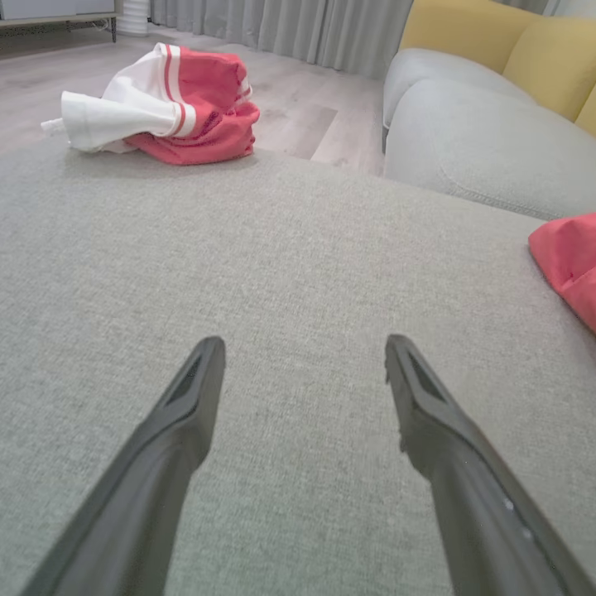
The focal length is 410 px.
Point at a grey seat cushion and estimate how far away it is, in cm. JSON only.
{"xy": [481, 147], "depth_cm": 70.2}
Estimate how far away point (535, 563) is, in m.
0.053
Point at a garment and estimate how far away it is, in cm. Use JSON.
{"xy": [175, 110], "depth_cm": 32.1}
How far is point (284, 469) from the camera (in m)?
0.163
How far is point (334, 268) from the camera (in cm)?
26.1
